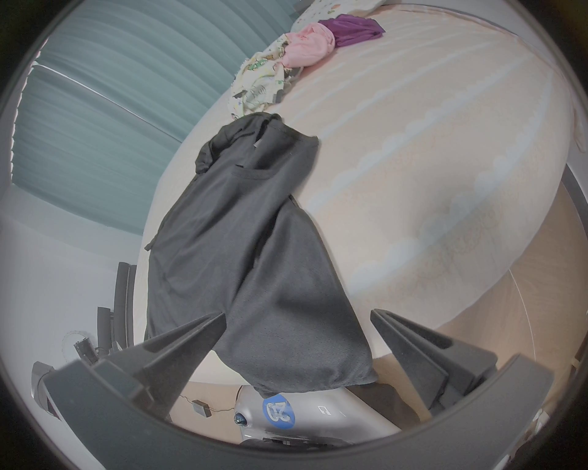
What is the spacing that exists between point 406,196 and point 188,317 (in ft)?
1.042

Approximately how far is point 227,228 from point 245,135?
18.8 cm

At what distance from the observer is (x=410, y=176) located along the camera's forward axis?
0.101 meters

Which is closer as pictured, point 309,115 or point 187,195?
point 309,115

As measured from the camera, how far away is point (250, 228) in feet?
0.564

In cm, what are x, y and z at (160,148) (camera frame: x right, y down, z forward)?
(-134.0, -88.3, 117.3)

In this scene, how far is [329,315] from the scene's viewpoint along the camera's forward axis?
104 millimetres

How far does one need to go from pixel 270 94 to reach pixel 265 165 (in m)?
0.196

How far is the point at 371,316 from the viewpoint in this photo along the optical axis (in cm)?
9.1

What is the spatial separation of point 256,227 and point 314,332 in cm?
11.4

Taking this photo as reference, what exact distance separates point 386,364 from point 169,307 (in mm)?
370

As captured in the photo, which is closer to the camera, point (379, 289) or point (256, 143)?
point (379, 289)

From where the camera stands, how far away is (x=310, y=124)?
0.596ft

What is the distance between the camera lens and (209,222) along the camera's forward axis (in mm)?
231

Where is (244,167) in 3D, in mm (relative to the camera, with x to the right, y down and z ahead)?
(-65, -91, 197)

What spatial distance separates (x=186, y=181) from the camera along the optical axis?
0.421m

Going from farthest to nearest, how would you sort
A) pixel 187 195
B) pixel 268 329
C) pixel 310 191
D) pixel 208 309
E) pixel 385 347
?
pixel 187 195, pixel 208 309, pixel 310 191, pixel 268 329, pixel 385 347

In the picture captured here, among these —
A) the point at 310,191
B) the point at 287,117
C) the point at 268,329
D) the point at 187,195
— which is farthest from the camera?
the point at 187,195

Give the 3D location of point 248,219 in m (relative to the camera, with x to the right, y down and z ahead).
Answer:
(-0.052, -0.019, 0.179)

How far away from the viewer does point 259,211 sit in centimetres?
17.1

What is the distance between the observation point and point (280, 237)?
0.471 feet

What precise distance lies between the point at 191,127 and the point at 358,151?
1.745m

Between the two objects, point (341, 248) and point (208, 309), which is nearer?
point (341, 248)
